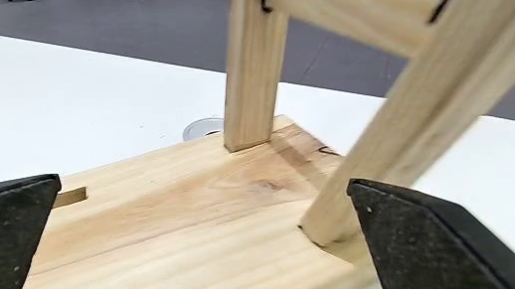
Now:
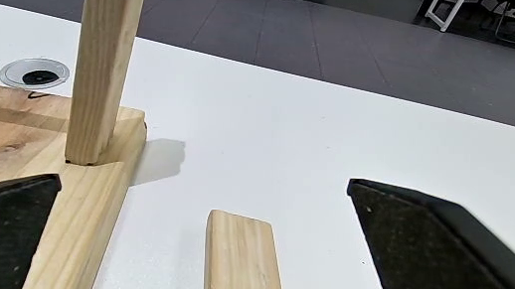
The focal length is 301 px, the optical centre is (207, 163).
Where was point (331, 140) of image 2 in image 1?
out of view
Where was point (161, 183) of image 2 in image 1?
hidden
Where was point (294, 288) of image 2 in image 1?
out of view
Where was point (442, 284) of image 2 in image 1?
on the gripper
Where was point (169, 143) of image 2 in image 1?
hidden
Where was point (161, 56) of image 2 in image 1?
[334, 107]
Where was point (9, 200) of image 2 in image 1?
on the gripper
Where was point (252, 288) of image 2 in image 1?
out of view
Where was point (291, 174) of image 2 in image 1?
out of view
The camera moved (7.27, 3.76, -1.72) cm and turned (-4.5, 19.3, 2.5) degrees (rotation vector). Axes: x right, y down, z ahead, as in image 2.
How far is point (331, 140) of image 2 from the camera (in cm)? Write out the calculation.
In image 1: out of view, so can't triangulate
Depth: about 28.5 cm
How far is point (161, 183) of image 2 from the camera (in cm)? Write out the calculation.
In image 1: hidden, so can't triangulate
Depth: about 21.3 cm
